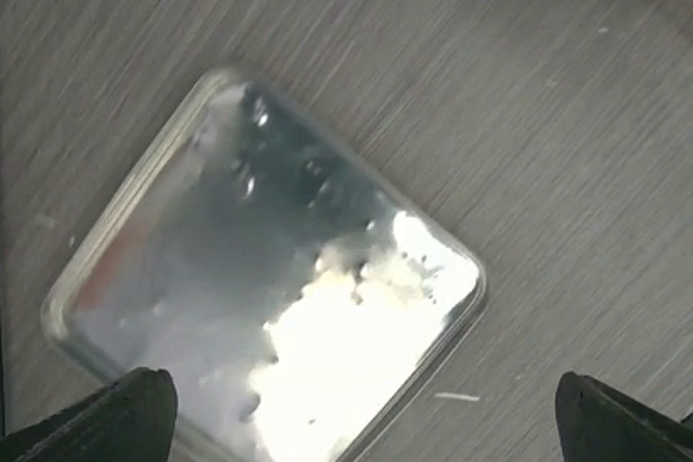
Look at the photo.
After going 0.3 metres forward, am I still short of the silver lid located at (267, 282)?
no
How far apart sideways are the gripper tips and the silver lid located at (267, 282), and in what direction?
5 centimetres left
